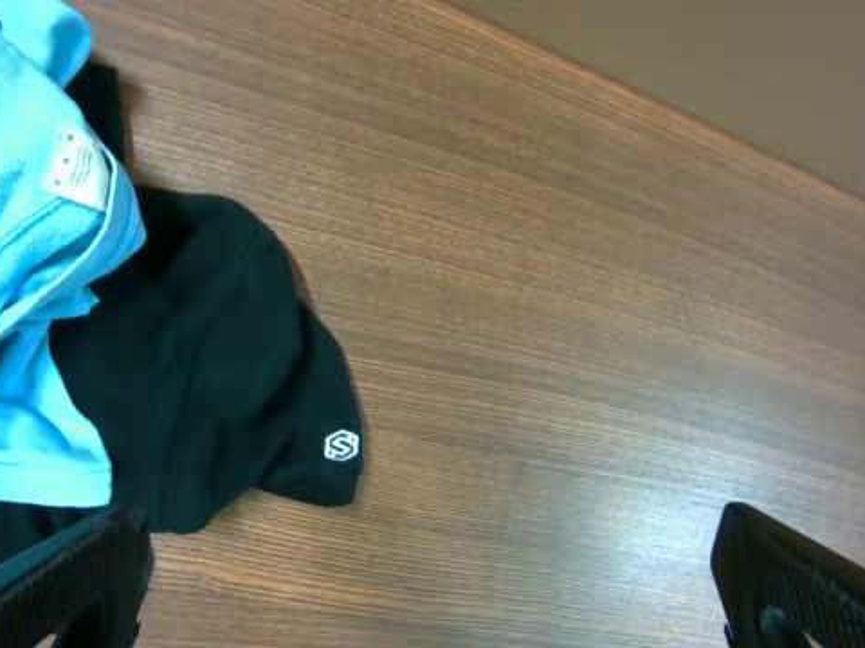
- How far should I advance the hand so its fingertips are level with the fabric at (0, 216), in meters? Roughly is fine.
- 0.14 meters.
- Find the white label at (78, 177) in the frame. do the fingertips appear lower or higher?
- Lower.
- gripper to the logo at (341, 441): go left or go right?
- Left.
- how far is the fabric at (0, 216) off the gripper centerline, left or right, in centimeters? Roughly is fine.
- Left by 16 centimeters.
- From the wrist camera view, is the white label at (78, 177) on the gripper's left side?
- Yep.
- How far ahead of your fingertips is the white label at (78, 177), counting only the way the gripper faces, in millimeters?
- 155 millimeters.
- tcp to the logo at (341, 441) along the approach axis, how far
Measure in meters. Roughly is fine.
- 0.18 meters.
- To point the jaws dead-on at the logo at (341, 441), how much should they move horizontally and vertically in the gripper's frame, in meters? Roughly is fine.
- Left by 0.05 meters; down by 0.12 meters.
